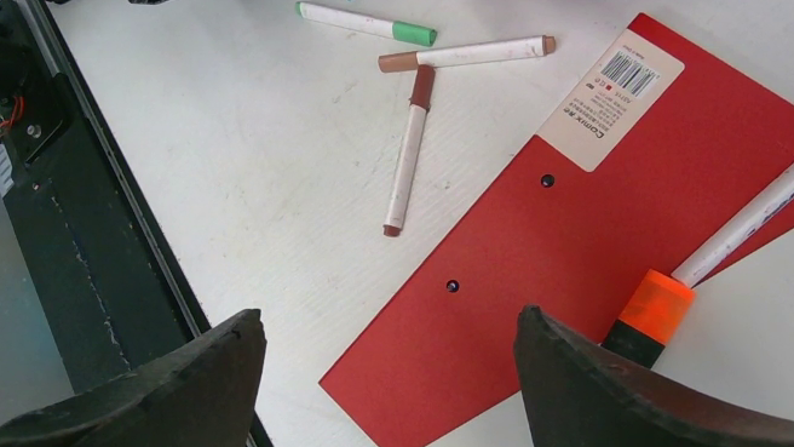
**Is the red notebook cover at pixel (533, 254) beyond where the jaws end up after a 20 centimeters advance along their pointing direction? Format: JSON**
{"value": false}

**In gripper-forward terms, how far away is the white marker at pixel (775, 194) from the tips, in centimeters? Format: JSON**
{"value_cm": 11.4}

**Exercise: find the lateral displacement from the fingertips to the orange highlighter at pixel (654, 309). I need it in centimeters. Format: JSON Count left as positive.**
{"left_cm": -13.9}

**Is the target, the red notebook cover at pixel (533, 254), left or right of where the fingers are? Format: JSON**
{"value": "right"}

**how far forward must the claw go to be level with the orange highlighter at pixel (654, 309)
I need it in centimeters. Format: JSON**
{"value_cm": 7.3}

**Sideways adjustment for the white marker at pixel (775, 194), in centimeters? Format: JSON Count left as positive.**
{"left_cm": -19.8}

